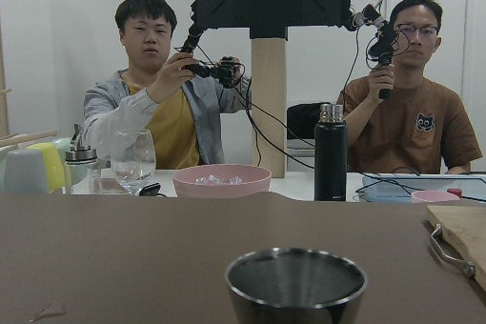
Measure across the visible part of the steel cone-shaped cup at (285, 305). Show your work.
Physical size: about 4.1 cm
Edges: (233, 305), (357, 305)
Size in pixels = 357 - 233 = 124 px
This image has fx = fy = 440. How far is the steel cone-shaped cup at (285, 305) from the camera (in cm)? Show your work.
Distance = focal length * physical size / size in pixels = 440 * 4.1 / 124 = 14.5 cm
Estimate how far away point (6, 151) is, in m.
0.819
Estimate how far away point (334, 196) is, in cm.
95.3
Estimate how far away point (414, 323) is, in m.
0.327
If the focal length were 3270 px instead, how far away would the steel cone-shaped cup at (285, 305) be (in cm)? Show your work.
Distance = focal length * physical size / size in pixels = 3270 * 4.1 / 124 = 108.1 cm
